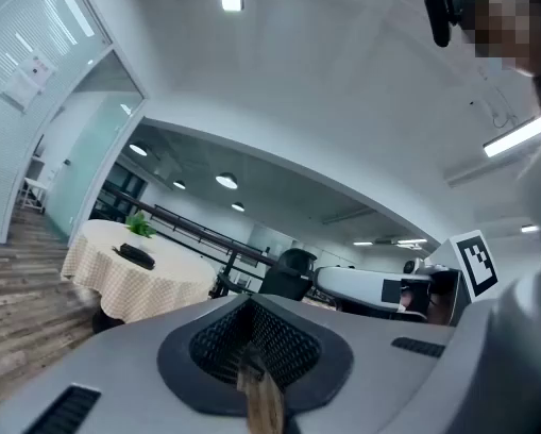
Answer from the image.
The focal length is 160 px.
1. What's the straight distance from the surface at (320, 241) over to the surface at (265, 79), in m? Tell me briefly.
~6.36 metres
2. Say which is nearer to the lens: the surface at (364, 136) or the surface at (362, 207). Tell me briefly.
Looks like the surface at (364, 136).
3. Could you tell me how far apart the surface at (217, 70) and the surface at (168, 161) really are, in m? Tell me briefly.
Around 3.63 metres.
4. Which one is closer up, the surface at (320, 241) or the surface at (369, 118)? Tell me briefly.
Going with the surface at (369, 118).
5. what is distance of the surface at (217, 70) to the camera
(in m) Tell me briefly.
Depth: 1.97 metres.
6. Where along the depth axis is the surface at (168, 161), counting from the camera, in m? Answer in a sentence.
The surface at (168, 161) sits about 4.51 metres away.
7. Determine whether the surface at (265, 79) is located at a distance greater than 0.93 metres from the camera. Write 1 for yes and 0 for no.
1
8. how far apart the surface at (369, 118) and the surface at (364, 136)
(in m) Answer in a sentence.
I get 0.41 metres.
